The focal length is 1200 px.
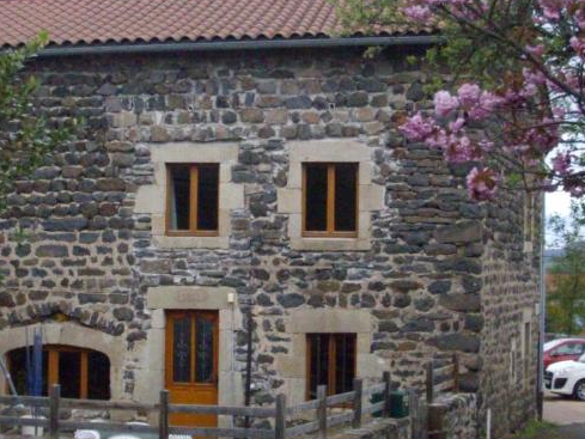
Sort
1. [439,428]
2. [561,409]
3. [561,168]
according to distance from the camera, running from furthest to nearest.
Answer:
[561,409]
[439,428]
[561,168]

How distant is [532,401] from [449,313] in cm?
725

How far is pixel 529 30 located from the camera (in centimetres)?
711

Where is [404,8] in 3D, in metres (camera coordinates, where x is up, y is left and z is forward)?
(1.33, -0.71, 7.61)

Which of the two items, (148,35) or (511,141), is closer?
(511,141)

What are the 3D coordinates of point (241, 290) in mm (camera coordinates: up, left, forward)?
(-925, 677, 15731)

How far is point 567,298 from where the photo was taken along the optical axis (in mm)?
37729

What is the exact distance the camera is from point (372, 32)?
46.3ft

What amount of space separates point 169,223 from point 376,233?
9.10 ft

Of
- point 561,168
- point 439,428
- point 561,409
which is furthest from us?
point 561,409

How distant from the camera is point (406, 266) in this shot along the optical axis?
50.6 feet

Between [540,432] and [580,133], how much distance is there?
14372 mm

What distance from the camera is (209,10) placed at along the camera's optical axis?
55.7 ft

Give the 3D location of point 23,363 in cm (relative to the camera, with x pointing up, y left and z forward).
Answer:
(-197, 369, 1633)

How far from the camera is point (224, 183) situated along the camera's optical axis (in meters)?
15.8

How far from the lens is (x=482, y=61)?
30.2ft

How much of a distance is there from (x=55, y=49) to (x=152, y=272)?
322cm

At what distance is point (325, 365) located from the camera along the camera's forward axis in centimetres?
1570

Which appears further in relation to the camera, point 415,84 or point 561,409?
point 561,409

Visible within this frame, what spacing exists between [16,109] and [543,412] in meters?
20.5

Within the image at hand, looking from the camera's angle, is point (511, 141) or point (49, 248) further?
point (49, 248)

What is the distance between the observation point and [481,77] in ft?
31.0

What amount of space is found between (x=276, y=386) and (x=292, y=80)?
13.1ft
